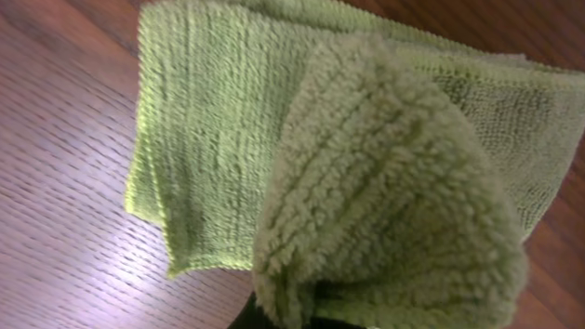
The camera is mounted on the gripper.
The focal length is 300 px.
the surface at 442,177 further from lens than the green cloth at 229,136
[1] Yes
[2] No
[2] No

